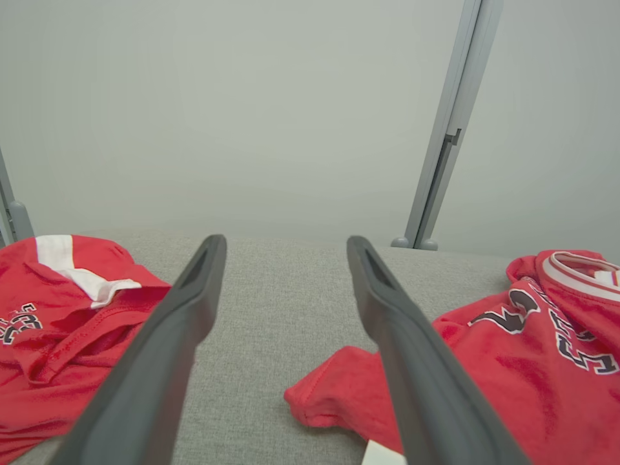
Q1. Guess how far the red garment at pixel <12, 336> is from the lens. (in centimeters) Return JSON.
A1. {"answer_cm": 22.8}

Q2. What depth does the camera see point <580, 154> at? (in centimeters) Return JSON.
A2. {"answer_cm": 67.4}

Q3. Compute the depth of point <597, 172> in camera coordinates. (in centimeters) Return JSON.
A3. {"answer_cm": 69.1}

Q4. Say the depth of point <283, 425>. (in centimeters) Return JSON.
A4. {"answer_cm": 21.3}

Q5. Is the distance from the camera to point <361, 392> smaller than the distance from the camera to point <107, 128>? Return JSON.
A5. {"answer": true}

